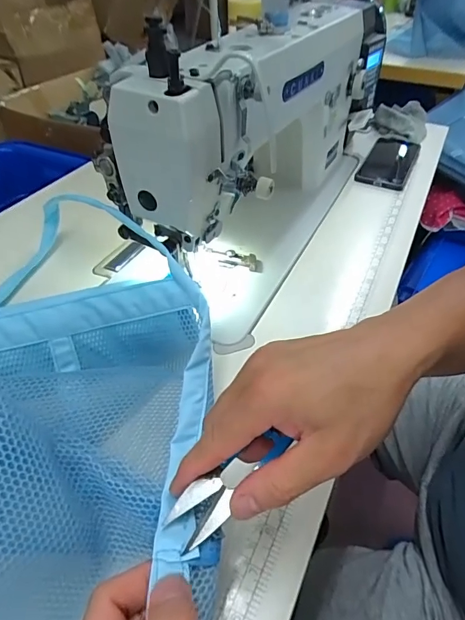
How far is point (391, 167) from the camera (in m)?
0.710
